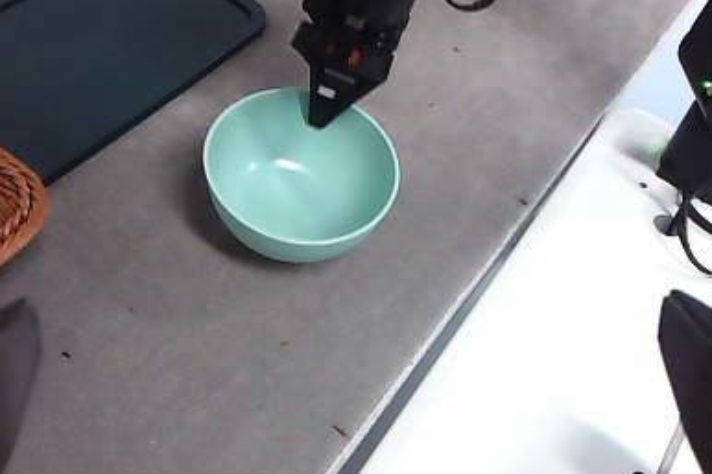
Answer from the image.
- the bowl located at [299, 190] L/R of the gripper: Left.
- TCP advance needed to reach the bowl: 40.8 cm.
